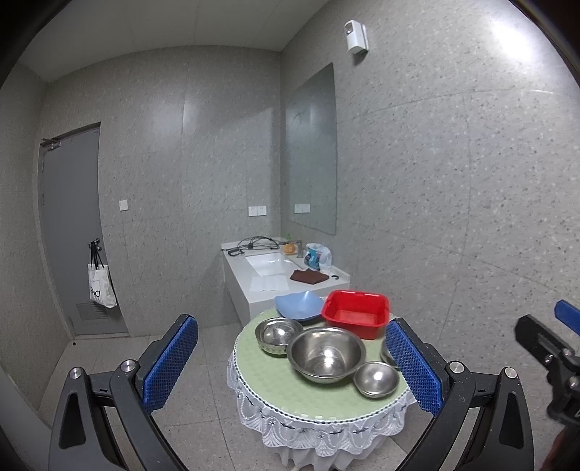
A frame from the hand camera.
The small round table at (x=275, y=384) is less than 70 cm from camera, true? Yes.
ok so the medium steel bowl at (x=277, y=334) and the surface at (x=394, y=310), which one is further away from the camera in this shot The surface at (x=394, y=310).
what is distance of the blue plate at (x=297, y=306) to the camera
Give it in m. 0.777 m.
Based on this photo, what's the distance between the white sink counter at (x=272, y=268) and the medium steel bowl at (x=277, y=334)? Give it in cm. 81.4 cm.
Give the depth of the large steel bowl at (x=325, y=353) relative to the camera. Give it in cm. 54.0 cm.
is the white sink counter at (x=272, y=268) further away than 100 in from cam No.
